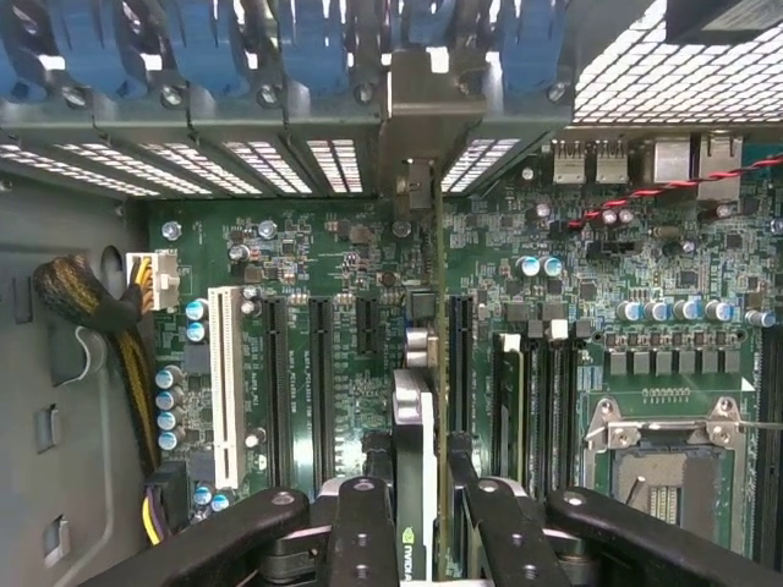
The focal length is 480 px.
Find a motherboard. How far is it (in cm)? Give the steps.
Position in the image: (602, 343)
Edge pixels: (154, 324), (759, 362)
Size in the image = sqrt((759 - 154)^2 + (362 - 324)^2) = 606 px
True size ≈ 27.6 cm
Depth = focal length * true size / size in the image = 480 * 27.6 / 606 = 21.9 cm
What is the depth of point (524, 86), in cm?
9.7
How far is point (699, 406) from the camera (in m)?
0.220
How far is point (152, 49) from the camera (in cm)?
9.7
